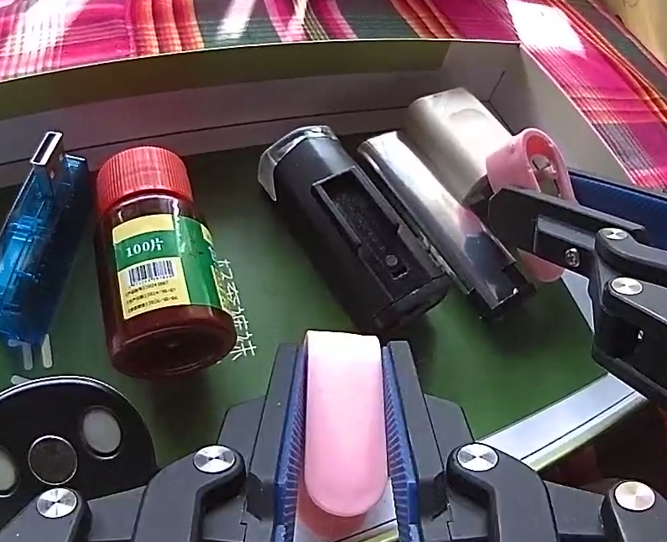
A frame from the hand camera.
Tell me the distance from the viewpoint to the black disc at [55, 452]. 9.1 cm
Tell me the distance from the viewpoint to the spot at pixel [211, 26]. 21.8 cm
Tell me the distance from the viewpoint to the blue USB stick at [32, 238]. 12.0 cm
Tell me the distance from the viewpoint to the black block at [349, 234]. 14.1 cm
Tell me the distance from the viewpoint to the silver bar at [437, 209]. 16.8 cm
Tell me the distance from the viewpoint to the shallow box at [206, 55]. 15.2 cm
